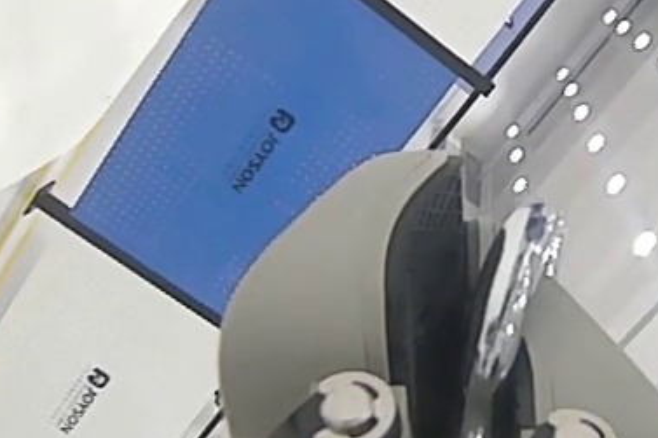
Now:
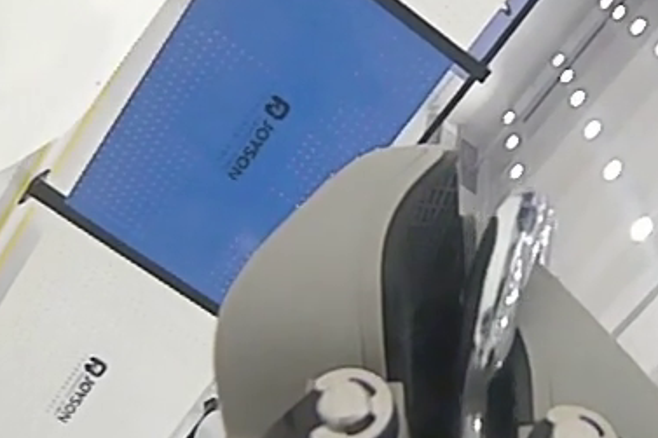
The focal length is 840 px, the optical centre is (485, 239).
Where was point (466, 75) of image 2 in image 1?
[471, 89]
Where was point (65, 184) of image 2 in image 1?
[70, 196]
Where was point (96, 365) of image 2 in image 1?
[99, 376]
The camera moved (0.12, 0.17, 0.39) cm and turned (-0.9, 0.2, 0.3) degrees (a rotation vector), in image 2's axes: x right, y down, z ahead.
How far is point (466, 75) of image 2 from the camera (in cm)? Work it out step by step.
In image 1: (471, 89)
Lens distortion: small
With the camera's turn undone = (471, 89) rotated by (0.9, -0.2, -0.3) degrees = (467, 75)
Parallax in x = 467 - 466 = 1 px, too small to triangulate
Depth ≈ 335.4 cm
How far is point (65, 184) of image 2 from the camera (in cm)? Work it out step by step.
In image 1: (70, 196)
Lens distortion: small
With the camera's turn undone = (70, 196) rotated by (0.9, -0.2, -0.3) degrees = (66, 185)
Parallax in x = 66 - 65 = 1 px, too small to triangulate
Depth ≈ 366.5 cm
